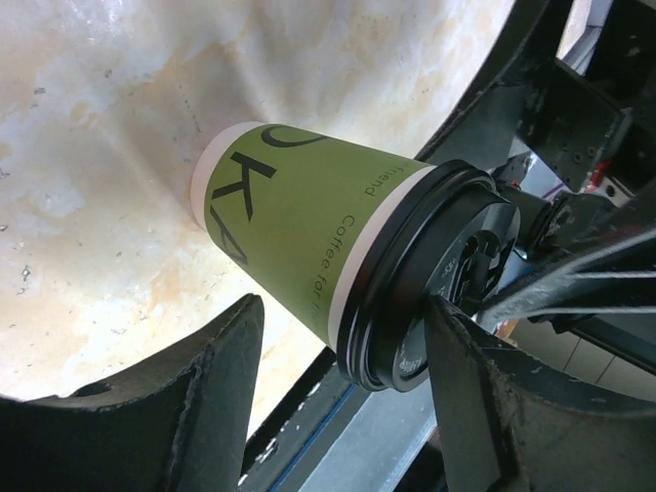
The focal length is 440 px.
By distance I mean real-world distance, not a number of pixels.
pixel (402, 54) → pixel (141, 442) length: 27 cm
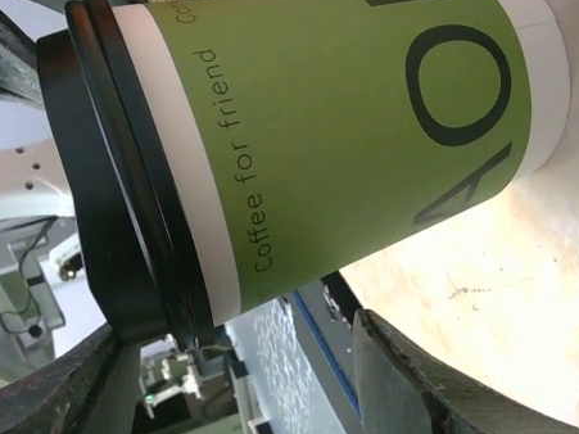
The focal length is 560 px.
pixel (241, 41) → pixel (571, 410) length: 15 cm
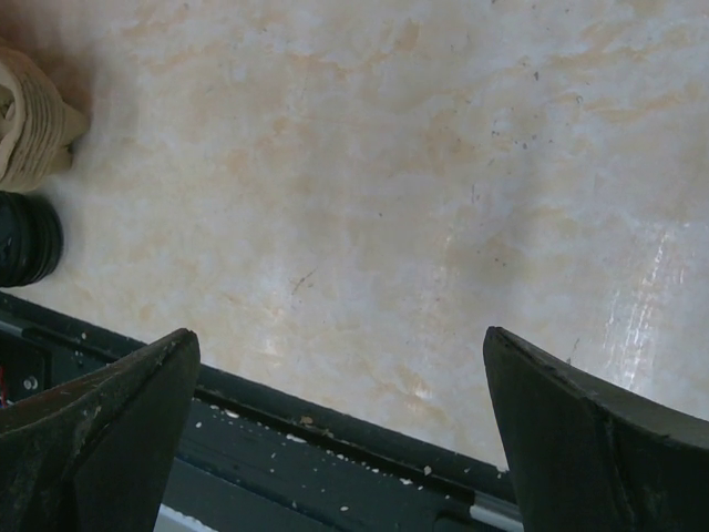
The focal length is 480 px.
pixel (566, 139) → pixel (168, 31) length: 32 cm
